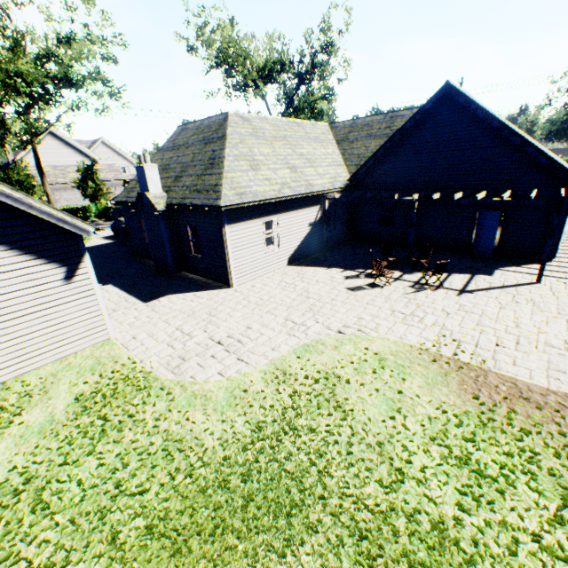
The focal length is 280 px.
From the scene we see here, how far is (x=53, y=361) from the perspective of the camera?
7902 mm

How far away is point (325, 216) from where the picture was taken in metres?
16.0

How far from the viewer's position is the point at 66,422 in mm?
5844

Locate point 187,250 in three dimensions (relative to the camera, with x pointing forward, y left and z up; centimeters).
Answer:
(1389, 471, 163)

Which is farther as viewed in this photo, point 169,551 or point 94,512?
point 94,512

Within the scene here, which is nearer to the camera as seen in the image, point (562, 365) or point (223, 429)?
point (223, 429)

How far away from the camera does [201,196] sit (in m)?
11.9

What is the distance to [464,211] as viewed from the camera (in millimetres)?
14273

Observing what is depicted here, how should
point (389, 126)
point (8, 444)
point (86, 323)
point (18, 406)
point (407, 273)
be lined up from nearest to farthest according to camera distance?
point (8, 444)
point (18, 406)
point (86, 323)
point (407, 273)
point (389, 126)

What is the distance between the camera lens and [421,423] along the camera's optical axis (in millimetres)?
5230

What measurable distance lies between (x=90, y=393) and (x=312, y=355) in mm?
5382

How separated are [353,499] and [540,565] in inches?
85.5

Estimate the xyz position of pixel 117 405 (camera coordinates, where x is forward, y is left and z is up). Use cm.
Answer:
(614, 360, -262)

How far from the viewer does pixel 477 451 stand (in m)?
4.73

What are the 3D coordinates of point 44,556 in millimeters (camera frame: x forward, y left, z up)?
(3746, 3155, -3600)

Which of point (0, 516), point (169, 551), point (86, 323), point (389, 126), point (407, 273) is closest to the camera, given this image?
point (169, 551)

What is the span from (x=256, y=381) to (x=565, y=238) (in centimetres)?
1979

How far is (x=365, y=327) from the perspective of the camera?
8539 mm

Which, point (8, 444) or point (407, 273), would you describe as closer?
point (8, 444)

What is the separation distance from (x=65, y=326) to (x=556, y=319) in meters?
14.1

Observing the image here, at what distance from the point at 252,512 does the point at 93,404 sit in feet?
14.5

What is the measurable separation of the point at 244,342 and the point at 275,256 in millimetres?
6432

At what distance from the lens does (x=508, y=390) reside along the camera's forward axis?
232 inches
